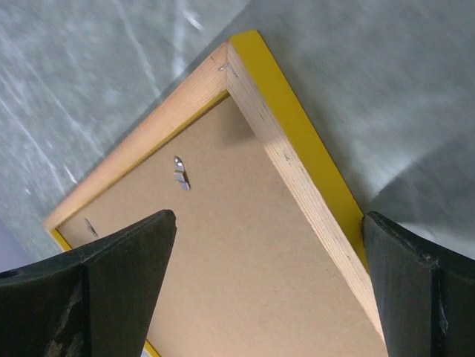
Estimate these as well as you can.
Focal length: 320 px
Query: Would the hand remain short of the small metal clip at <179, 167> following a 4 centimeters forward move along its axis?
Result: yep
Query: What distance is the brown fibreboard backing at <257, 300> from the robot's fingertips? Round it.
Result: 0.11 meters
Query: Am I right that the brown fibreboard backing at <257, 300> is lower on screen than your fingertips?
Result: yep
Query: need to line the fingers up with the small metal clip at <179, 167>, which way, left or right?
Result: left
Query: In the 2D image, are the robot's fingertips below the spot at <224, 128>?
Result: yep
